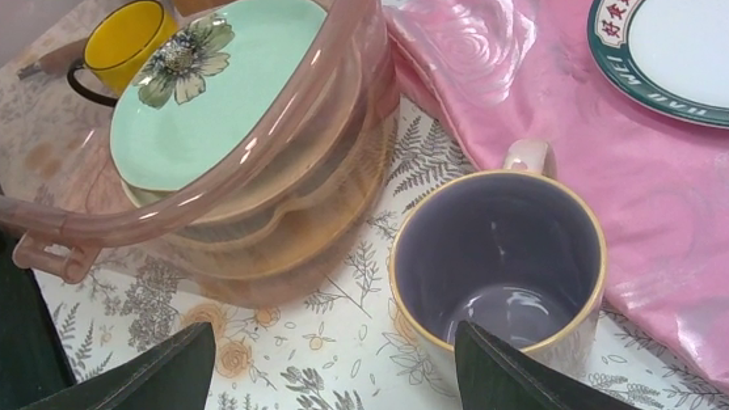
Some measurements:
(1) Does the pink cloth at (x=496, y=60) come before or after the image centre in a right-to-left scan?
Solution: Before
(2) Imagine wiping the image blank with a sideways stroke beginning at the right border. Does the pink cloth at (x=496, y=60) vanish ahead of the centre point?
Solution: Yes
